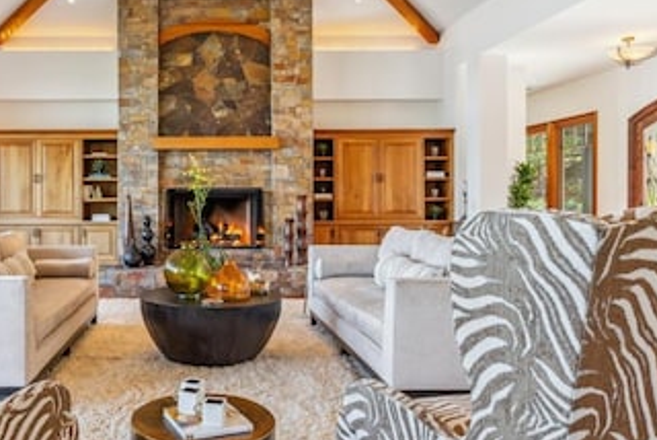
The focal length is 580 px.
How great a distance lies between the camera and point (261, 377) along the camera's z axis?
3756 millimetres

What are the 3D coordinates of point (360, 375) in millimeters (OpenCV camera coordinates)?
(163, 998, 3930)

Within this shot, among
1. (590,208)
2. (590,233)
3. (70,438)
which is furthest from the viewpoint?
(590,208)

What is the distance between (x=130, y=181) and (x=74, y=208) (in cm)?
97

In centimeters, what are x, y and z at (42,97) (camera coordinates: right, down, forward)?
(-413, -177, 768)

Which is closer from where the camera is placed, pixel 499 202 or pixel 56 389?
pixel 56 389

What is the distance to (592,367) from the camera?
4.38ft

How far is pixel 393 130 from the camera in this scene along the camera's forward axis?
344 inches

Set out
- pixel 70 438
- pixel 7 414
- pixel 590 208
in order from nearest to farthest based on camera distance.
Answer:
pixel 7 414 < pixel 70 438 < pixel 590 208

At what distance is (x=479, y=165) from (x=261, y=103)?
9.56 ft

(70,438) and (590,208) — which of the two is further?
(590,208)

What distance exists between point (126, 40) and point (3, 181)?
2641 mm

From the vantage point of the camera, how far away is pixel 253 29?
7891 mm

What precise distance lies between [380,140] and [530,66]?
6.79 ft

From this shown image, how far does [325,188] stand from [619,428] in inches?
295

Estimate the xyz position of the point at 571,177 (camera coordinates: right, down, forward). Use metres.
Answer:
(3.48, -0.65, 9.66)

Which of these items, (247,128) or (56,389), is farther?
(247,128)

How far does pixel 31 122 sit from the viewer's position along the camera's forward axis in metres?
7.99

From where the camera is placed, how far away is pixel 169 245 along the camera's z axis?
7.75 meters

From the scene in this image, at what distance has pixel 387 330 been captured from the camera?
3.42 metres

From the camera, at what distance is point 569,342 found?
132 centimetres

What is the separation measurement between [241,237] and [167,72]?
8.25ft

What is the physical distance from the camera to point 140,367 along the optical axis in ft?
12.6
